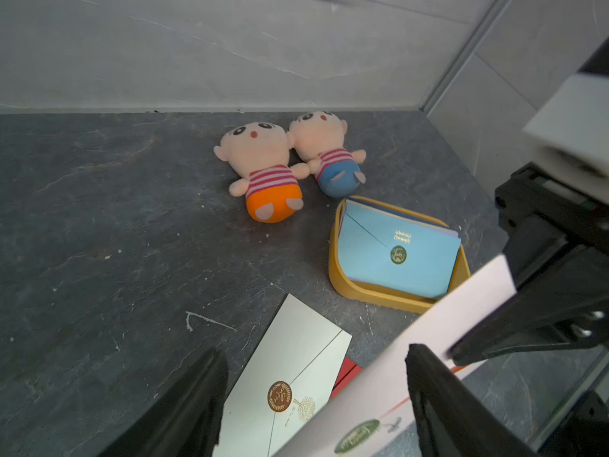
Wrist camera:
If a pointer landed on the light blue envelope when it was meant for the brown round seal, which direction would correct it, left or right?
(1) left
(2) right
1

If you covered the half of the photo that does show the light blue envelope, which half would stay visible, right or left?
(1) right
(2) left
2

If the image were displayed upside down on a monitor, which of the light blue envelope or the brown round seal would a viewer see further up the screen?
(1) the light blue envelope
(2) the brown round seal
2

